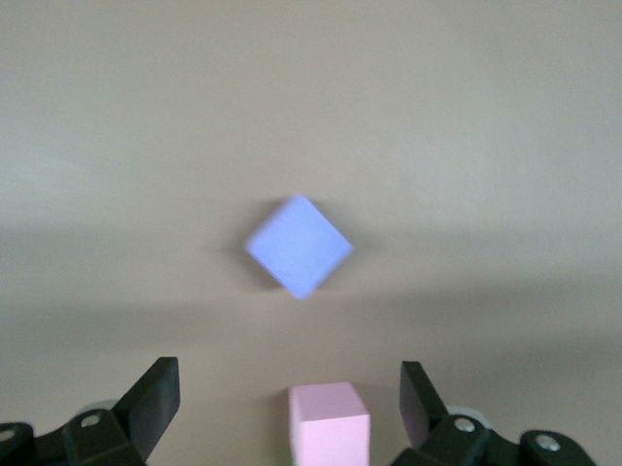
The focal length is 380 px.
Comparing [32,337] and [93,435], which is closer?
[93,435]

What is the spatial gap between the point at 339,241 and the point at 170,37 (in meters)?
0.23

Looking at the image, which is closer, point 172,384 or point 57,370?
point 172,384

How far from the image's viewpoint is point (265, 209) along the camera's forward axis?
0.35m

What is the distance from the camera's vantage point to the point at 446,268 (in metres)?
0.39

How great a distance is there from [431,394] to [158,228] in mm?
283

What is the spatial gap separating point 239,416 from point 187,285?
5.44 inches

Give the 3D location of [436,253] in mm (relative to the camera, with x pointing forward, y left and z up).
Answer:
(381, -124, -17)

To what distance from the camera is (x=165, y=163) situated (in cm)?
33.1

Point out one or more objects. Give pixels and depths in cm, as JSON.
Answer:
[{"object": "purple cube", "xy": [299, 247], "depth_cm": 29.5}, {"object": "pink block", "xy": [329, 424], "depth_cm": 31.4}]

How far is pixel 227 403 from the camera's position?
35.9cm

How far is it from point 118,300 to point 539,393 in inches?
17.78

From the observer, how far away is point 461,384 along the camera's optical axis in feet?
1.31

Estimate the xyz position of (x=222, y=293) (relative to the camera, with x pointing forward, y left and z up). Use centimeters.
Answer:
(34.9, 8.5, -5.2)

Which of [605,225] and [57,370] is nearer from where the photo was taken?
[57,370]

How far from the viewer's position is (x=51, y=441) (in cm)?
10.2

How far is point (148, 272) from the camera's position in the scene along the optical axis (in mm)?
337

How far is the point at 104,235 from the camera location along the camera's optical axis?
0.33m
